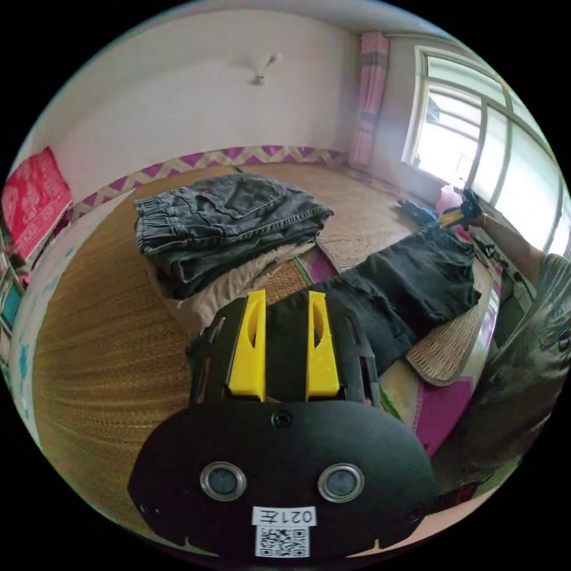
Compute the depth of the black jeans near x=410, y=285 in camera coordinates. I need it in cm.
33.3cm

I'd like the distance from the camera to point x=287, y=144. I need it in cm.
134.6cm

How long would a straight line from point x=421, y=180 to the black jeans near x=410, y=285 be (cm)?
165.0cm

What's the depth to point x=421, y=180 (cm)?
111.3cm

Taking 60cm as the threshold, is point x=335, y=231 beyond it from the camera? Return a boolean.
false

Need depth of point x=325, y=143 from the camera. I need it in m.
1.441m

